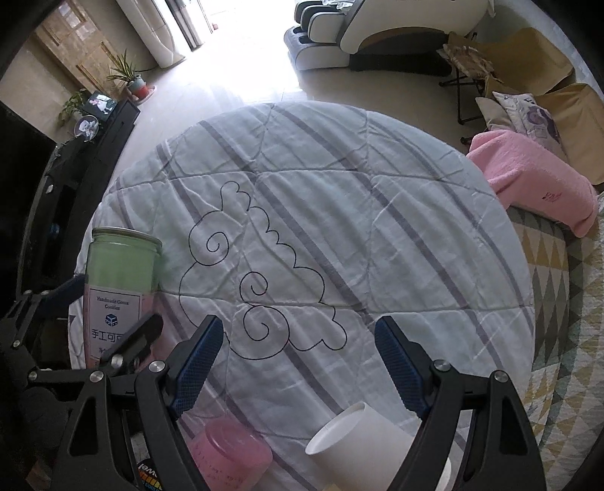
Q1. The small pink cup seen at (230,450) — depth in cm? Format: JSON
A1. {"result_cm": 11.4}

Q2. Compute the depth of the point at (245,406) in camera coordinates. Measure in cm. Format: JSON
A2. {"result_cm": 15.1}

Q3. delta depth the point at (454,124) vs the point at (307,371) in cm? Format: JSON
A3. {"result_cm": 79.7}

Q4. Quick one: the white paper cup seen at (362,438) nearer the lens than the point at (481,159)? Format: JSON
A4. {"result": true}

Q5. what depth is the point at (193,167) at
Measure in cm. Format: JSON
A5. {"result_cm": 19.6}

